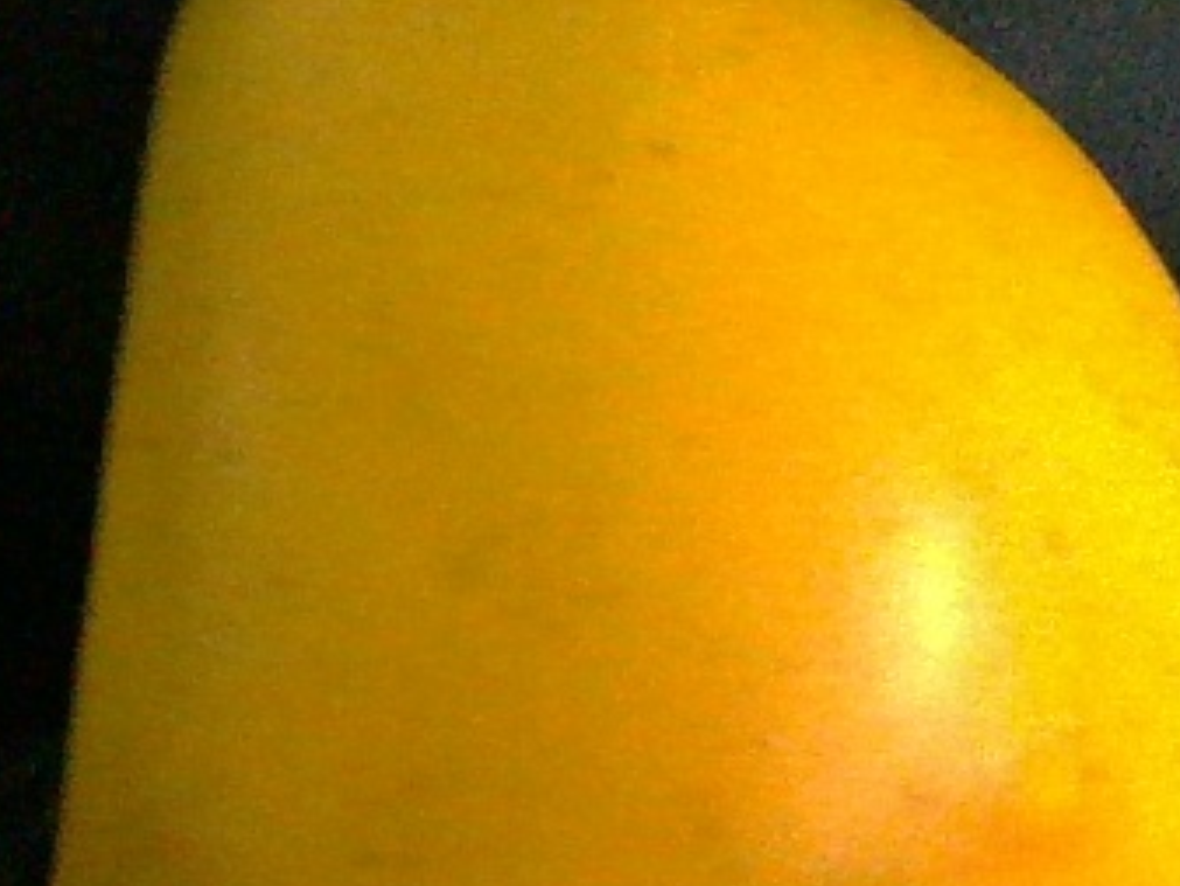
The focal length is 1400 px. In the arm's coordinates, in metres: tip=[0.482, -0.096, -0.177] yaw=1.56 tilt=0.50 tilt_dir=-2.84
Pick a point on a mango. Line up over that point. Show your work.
Mango: pixel (656, 611)
Where the gripper would land: (730, 764)
Offset right in the image: about 0.000 m
Offset up in the image: about 0.018 m
Image right, in the arm's axes = (cos(yaw), sin(yaw)) = (cos(1.56), sin(1.56)) = (0.011, 1.000)
Image up, in the arm's axes = (-sin(yaw), cos(yaw)) = (-1.000, 0.011)
Move = offset right * image right + offset up * image up = 0.000 * (0.011, 1.000) + 0.018 * (-1.000, 0.011) = (-0.018, 0.000) m
New position = tip + move = (0.482, -0.096) + (-0.018, 0.000) = (0.464, -0.096) m
Length of the move = sqrt((-0.018)^2 + 0.000^2) = 0.018 m
Lined up to begin with (within 0.02 m)? 0.018 < 0.02, so yes
